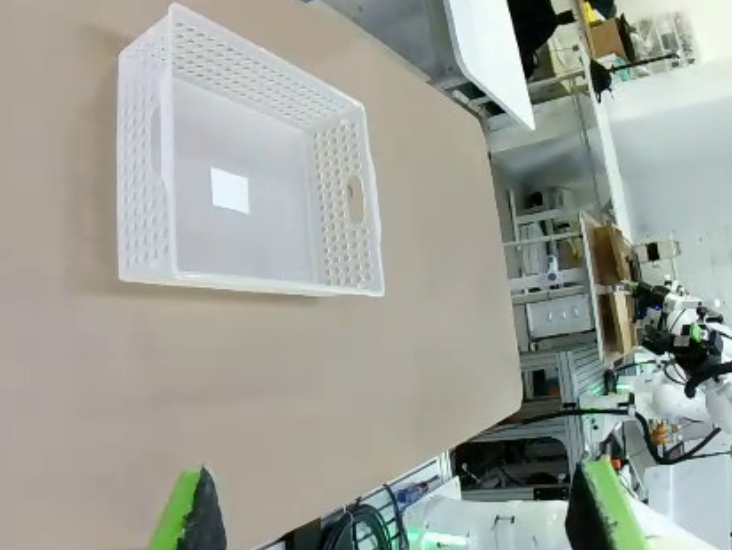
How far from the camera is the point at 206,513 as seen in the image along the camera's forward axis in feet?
0.42

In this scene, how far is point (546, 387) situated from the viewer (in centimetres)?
254.1

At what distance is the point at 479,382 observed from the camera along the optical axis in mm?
1027

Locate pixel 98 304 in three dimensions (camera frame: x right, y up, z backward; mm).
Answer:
(-193, -21, -437)

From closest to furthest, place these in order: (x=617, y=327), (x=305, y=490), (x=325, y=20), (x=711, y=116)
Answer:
1. (x=305, y=490)
2. (x=325, y=20)
3. (x=617, y=327)
4. (x=711, y=116)

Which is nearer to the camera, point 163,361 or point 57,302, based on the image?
point 57,302

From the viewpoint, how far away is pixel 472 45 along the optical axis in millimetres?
1413

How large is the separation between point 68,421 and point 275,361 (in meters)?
0.24

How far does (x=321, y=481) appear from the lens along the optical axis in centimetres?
62.6

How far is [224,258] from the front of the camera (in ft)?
1.84

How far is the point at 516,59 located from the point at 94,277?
1586mm

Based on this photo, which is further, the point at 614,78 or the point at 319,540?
the point at 614,78

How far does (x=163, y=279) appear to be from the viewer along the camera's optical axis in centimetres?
42.6

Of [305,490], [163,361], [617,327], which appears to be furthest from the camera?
[617,327]

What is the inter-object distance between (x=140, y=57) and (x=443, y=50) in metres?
1.04

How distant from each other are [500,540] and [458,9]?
1120 mm

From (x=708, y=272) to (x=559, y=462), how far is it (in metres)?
2.59

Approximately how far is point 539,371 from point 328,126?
211.9 centimetres

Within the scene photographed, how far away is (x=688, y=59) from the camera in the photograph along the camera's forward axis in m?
3.73

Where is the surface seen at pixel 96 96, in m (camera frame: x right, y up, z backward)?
(-0.211, 0.139, -0.460)

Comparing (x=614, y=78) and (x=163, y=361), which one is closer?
(x=163, y=361)

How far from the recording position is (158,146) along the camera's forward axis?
0.43 m

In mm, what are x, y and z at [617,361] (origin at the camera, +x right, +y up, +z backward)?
(1015, -346, -2445)
